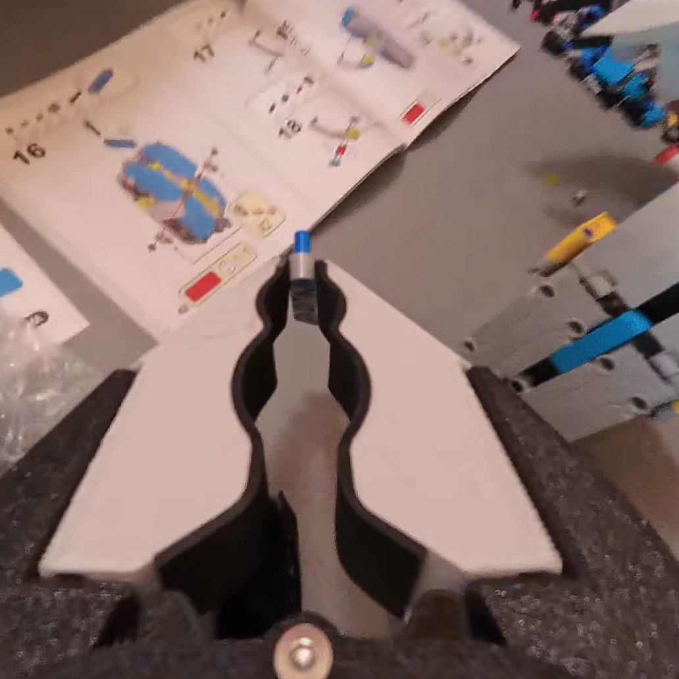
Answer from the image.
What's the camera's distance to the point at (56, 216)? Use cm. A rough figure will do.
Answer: About 20cm from the camera.
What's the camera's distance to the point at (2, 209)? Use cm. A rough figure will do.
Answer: About 19cm from the camera.
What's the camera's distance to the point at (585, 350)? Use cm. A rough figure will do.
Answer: About 19cm from the camera.
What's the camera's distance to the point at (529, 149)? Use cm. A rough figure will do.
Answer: About 35cm from the camera.
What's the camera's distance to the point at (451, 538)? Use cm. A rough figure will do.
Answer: About 7cm from the camera.
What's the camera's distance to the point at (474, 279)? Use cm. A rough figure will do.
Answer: About 27cm from the camera.
